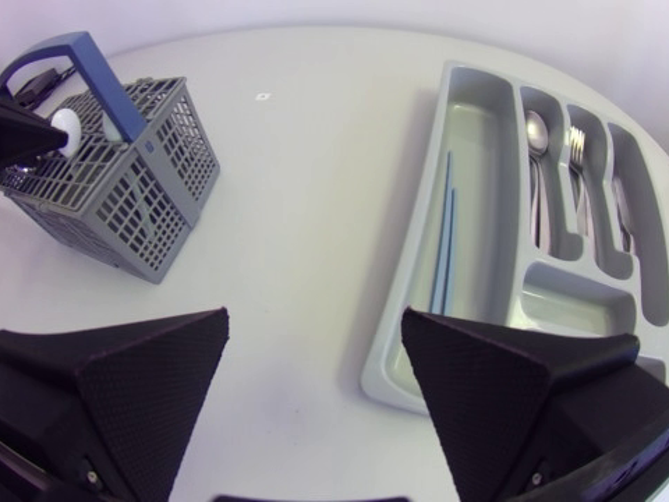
the depth at the surface at column 416, row 258?
a) 436 mm b) 210 mm
b
the depth at the surface at column 367, row 371?
a) 340 mm b) 183 mm
b
the depth at the surface at column 222, row 48?
a) 277 mm b) 487 mm c) 1508 mm d) 857 mm
b
the depth at the surface at column 283, row 370?
a) 367 mm b) 219 mm
b
the depth at the surface at column 389, row 314?
a) 380 mm b) 52 mm c) 195 mm d) 101 mm
c
the depth at the surface at column 397, row 77?
a) 386 mm b) 130 mm c) 224 mm d) 667 mm
a
Estimate depth: the surface at column 389, row 193.
a) 452 mm b) 289 mm
b
How far apart are the surface at column 283, row 370 and the surface at column 397, row 77 in real space, point to point?
a) 388 mm b) 263 mm
a
